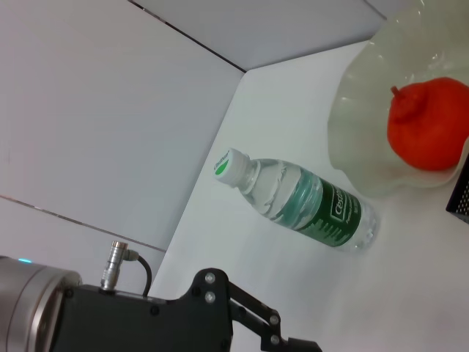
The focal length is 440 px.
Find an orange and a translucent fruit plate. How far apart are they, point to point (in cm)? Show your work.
Orange: pixel (427, 126), depth ≈ 38.8 cm
Translucent fruit plate: pixel (359, 140), depth ≈ 47.9 cm
Difference in the image plane ≈ 3.4 cm
Depth difference = 47.9 − 38.8 = 9.1 cm
Straight-line distance = √(difference in the image plane² + depth difference²) = √(3.4² + 9.1²) = 9.7 cm
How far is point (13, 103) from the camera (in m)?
0.73
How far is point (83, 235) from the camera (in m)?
0.82
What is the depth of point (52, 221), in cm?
79.0
